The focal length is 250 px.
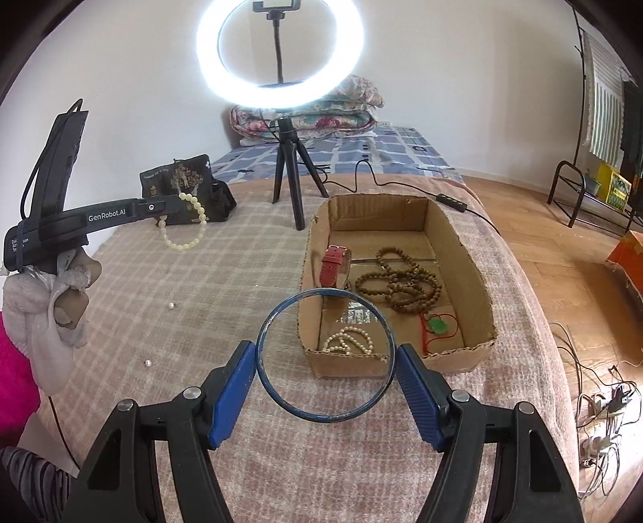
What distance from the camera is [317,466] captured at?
163mm

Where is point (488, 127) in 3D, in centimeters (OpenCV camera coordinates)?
(113.6, -104.4, 117.7)

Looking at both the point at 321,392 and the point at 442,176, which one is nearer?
the point at 321,392

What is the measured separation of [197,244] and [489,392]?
50.0 cm

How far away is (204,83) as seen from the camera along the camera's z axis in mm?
775

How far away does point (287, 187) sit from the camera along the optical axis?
57.4 centimetres

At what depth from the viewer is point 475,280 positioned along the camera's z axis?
220mm

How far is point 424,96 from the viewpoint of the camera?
116.9cm

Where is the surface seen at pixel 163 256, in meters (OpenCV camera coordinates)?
(-0.312, -0.046, 0.409)

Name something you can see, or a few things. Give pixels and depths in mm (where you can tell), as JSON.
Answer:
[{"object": "red watch strap", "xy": [334, 266], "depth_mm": 259}, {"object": "thin blue bangle", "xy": [324, 356]}, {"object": "red cord", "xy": [424, 333]}, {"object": "white bead string", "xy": [350, 337]}]

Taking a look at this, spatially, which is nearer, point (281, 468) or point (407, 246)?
point (281, 468)

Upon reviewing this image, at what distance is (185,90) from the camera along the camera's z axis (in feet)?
2.248

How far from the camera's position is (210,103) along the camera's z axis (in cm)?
87.3

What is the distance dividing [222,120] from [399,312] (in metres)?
1.283

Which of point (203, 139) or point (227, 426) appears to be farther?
point (203, 139)

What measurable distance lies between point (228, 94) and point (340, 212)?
0.281 m

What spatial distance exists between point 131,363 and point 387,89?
1.752 meters

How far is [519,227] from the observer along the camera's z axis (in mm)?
967
